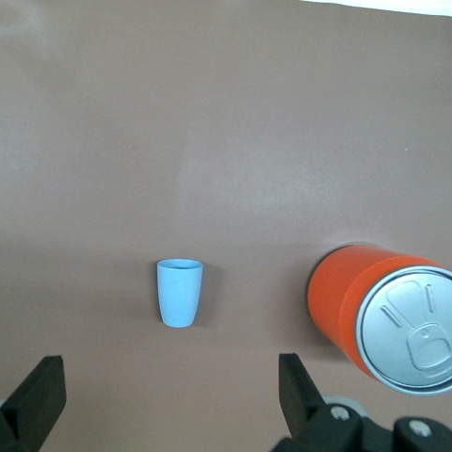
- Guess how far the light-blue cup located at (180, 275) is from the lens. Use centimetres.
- around 60.0 cm
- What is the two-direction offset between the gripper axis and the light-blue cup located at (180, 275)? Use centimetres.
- 1.1 cm to the left / 6.9 cm down
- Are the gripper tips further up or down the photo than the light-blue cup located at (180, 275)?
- down
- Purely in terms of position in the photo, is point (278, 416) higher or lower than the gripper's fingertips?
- lower
